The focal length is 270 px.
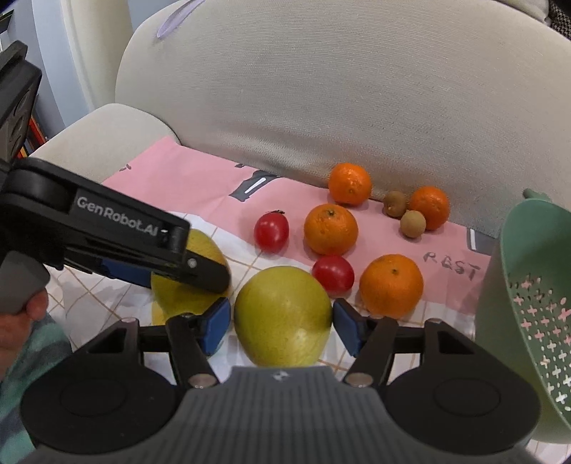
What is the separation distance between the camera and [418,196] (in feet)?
0.775

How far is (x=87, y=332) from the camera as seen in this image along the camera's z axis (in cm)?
15.9

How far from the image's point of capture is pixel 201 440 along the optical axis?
0.120ft

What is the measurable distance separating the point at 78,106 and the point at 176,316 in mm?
2095

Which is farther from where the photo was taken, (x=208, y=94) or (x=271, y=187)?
(x=208, y=94)

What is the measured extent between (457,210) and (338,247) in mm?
155

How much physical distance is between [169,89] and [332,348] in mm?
431

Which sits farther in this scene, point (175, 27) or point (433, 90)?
point (175, 27)

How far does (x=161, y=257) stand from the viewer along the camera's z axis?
0.099 meters

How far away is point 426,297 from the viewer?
7.18 inches

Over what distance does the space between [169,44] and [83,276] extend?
1.223ft

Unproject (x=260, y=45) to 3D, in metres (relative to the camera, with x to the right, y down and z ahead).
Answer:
(-0.029, -0.239, 0.258)

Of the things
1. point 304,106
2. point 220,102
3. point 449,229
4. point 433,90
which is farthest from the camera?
point 220,102

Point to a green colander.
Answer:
[528,303]

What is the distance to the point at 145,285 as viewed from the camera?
18.1cm

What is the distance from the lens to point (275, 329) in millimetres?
110

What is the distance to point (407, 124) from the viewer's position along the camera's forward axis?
228 mm

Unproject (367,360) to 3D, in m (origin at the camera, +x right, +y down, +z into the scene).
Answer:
(0.023, 0.033, 0.064)
